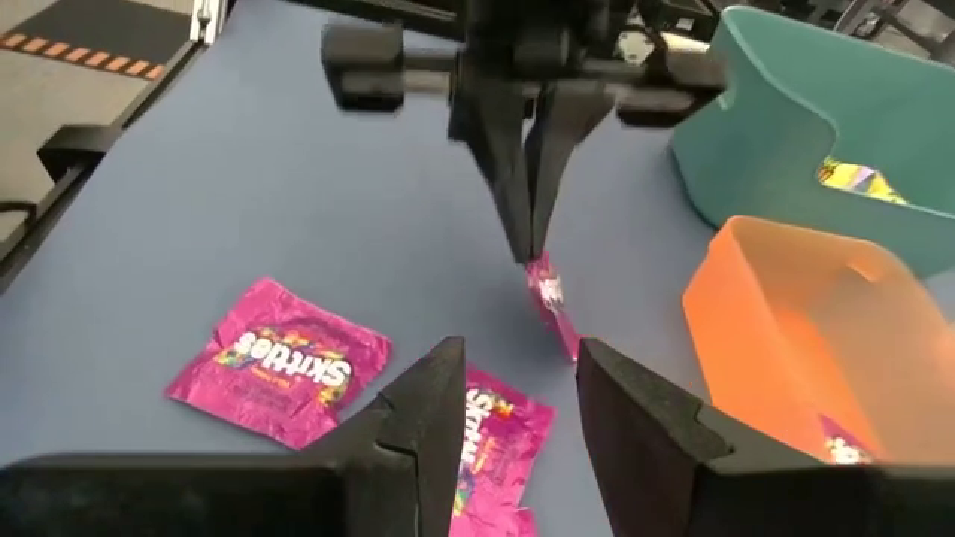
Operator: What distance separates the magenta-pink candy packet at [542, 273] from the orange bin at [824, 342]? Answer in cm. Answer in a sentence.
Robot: The direct distance between the magenta-pink candy packet at [542, 273] and the orange bin at [824, 342] works out to 23.9 cm.
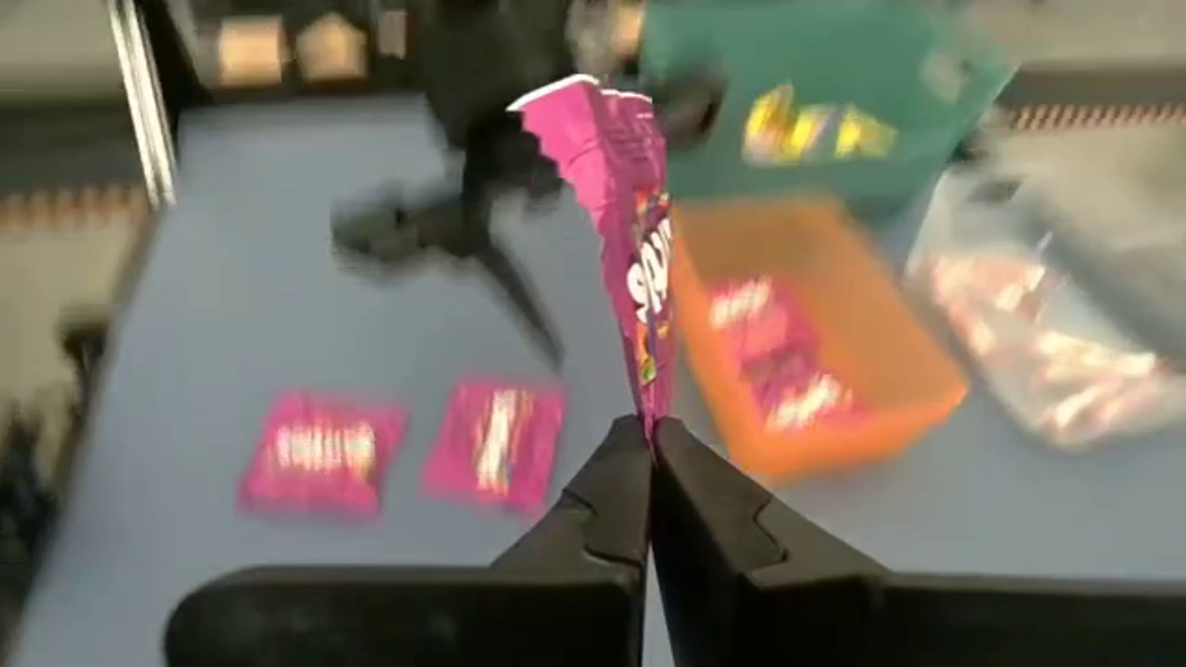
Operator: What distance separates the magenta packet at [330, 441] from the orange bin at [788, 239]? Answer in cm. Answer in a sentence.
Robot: The direct distance between the magenta packet at [330, 441] and the orange bin at [788, 239] works out to 33.9 cm.
